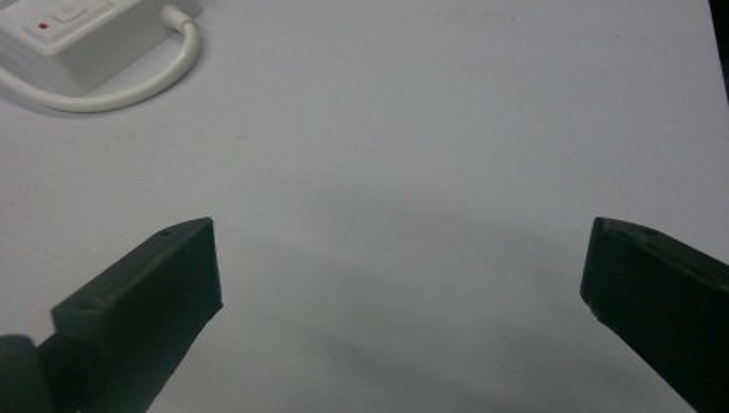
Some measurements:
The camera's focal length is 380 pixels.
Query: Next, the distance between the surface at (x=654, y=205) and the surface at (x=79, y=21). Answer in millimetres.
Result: The surface at (x=654, y=205) and the surface at (x=79, y=21) sit about 277 millimeters from each other.
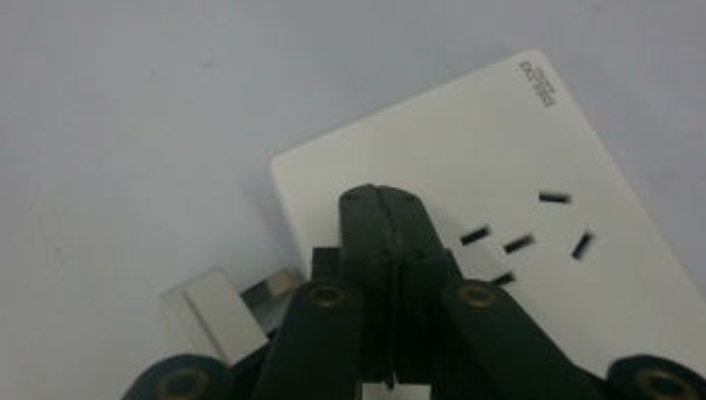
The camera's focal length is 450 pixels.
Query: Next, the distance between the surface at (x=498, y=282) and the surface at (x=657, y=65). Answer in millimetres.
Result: The surface at (x=498, y=282) and the surface at (x=657, y=65) sit about 101 millimeters from each other.
